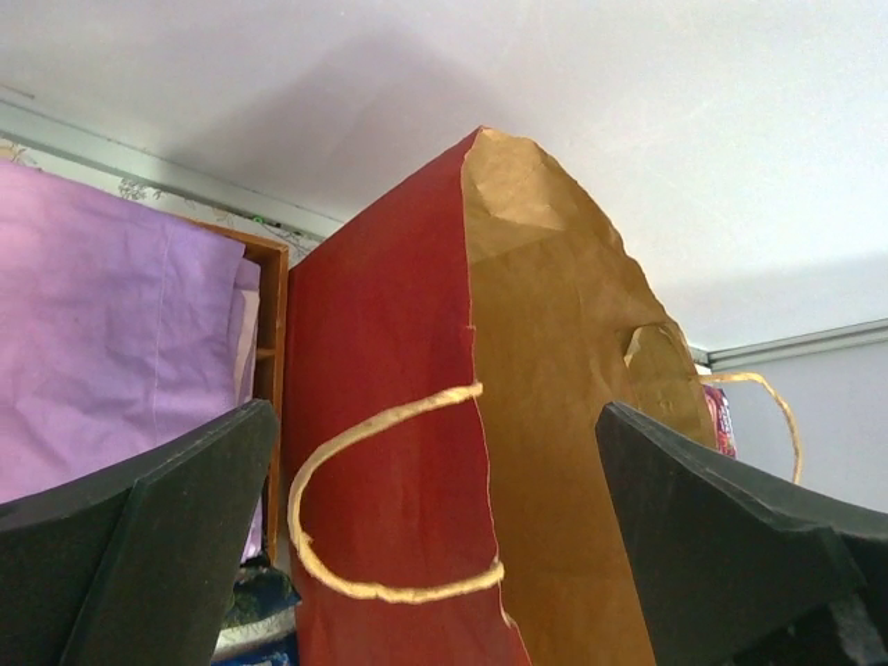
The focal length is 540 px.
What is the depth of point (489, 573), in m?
0.207
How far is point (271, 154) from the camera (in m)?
0.419
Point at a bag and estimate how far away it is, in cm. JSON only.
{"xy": [486, 271], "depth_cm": 41.9}
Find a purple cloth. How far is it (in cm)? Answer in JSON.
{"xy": [118, 364], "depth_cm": 28.8}
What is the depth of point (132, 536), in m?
0.081
